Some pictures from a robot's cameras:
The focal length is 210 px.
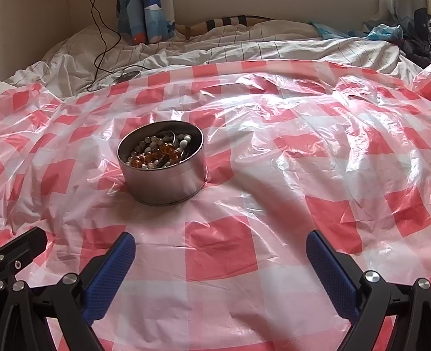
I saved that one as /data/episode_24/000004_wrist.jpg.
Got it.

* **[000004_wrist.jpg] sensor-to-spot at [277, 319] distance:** 11.2cm
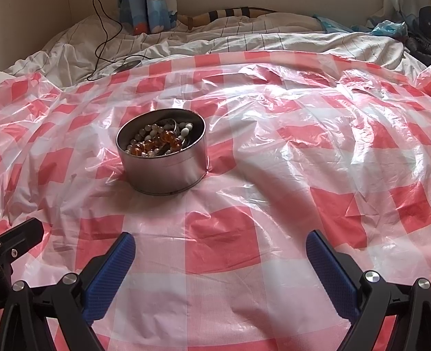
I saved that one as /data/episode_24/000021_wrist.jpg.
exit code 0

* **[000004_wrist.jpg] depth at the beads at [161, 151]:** 22.7cm
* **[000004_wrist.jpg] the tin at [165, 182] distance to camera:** 19.6cm
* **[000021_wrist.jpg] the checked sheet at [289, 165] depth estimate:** 18.3cm
